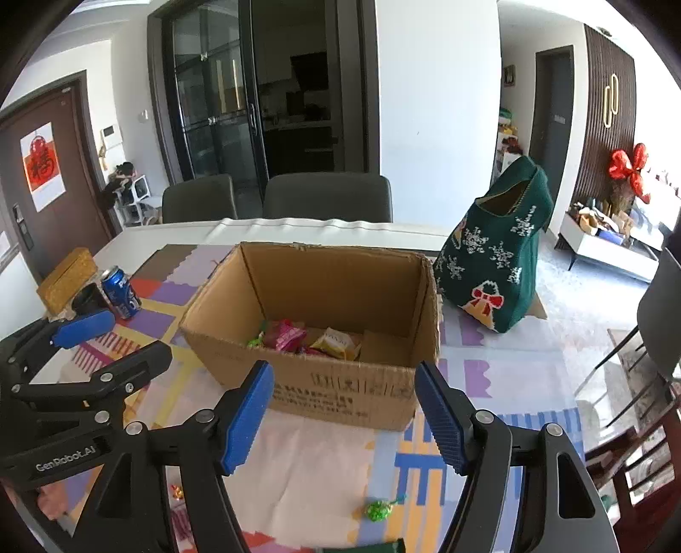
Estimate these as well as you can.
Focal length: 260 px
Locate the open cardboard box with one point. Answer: (340, 382)
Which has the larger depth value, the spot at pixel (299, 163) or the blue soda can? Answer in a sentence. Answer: Of the spot at pixel (299, 163) and the blue soda can, the more remote from the camera is the spot at pixel (299, 163).
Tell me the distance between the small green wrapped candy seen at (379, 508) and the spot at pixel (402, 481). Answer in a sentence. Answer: The 3D distance between the small green wrapped candy seen at (379, 508) and the spot at pixel (402, 481) comes to 1.9 inches.
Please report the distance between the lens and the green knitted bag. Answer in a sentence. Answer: The distance from the camera to the green knitted bag comes out to 12.4 inches.
